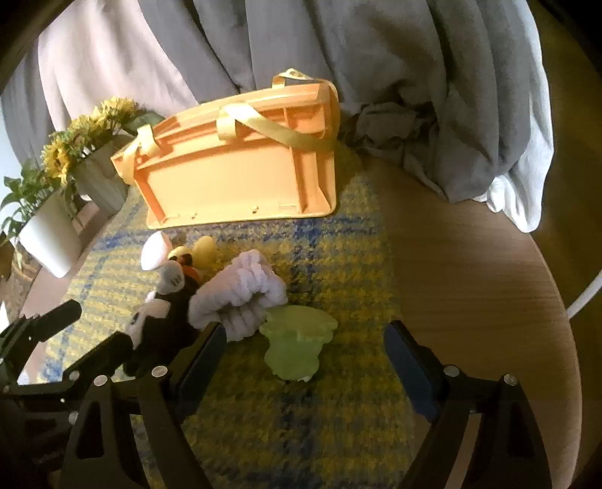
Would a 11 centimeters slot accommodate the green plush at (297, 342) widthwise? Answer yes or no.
yes
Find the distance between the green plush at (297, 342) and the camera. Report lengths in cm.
15.0
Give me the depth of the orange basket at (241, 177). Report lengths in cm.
24.7
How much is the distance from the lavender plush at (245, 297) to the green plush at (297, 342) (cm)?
5.3
